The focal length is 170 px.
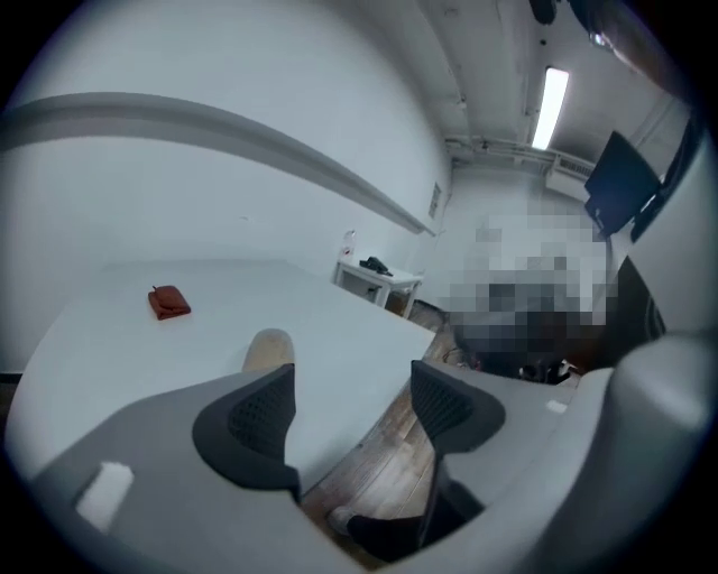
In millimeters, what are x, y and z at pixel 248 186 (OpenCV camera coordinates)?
(-587, -533, 726)

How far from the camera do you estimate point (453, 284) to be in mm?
2942

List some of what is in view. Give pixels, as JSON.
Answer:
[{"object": "tan oval pouch", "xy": [270, 349]}, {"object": "small red wallet", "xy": [171, 301]}]

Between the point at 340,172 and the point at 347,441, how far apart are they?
137.4 centimetres

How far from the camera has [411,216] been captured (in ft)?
6.53

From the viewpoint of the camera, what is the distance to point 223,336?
29.2 cm

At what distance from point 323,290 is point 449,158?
332.9 centimetres

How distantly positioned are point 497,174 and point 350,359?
3841 millimetres

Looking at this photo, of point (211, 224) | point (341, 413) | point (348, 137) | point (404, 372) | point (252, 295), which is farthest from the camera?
point (348, 137)

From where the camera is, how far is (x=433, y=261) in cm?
315.0

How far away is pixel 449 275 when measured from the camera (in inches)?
117.58

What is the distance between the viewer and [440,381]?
62 mm

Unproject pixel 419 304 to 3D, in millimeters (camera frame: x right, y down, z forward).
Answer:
(1190, 349, 3251)

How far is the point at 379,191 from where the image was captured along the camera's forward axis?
4.432 feet

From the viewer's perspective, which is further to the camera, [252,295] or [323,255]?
[323,255]

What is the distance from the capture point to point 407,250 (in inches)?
95.69

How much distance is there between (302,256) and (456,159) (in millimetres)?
3369

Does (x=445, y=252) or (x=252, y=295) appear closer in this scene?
(x=252, y=295)
